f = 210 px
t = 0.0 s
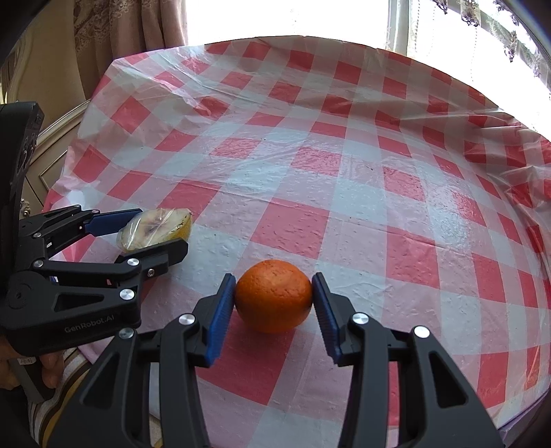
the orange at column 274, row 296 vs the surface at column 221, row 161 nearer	The orange at column 274, row 296
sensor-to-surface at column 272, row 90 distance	383 mm
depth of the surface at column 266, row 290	102 mm
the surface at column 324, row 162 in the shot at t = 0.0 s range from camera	248 mm
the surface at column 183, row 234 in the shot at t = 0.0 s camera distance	149 mm
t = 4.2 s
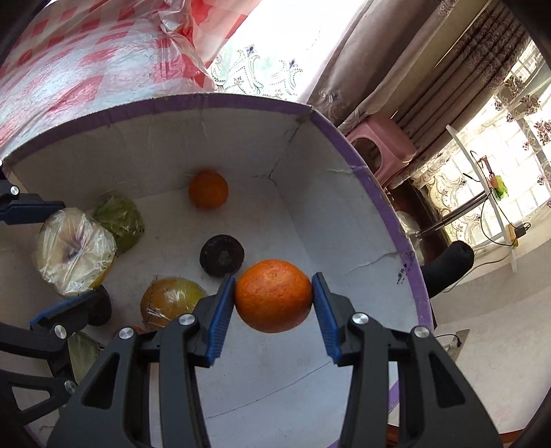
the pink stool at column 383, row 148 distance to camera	808 mm
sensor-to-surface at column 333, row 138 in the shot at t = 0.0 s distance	295 mm
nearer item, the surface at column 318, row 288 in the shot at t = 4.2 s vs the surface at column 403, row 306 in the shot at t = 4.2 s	The surface at column 318, row 288 in the shot at t = 4.2 s
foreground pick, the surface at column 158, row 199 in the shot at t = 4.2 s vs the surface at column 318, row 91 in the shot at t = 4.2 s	The surface at column 158, row 199 in the shot at t = 4.2 s
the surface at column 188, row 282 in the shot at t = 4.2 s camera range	166 mm
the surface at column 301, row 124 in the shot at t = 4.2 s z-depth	193 mm
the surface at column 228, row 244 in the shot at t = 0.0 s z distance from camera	170 mm
